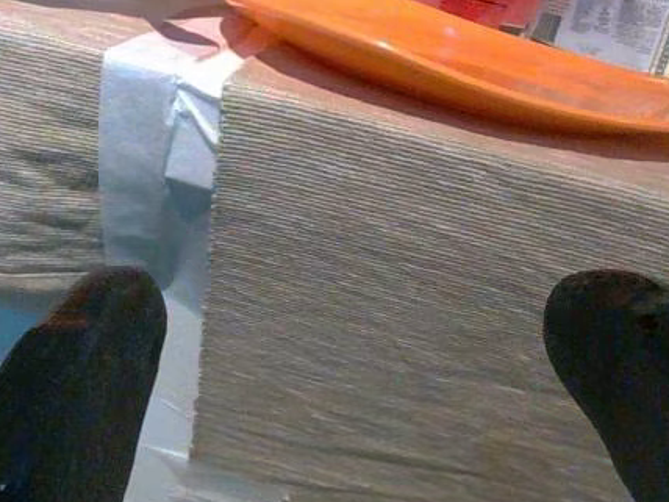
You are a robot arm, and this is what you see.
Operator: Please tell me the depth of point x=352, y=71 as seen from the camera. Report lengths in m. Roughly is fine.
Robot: Around 0.21 m.
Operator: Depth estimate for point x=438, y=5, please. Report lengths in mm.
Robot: Around 437 mm.
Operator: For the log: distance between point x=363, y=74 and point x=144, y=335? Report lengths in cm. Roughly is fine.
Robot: Around 14 cm.
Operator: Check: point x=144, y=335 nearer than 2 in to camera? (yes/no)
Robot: No.
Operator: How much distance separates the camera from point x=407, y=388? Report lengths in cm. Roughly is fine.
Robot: Around 23 cm.
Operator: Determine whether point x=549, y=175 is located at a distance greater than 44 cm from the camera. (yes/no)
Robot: No.
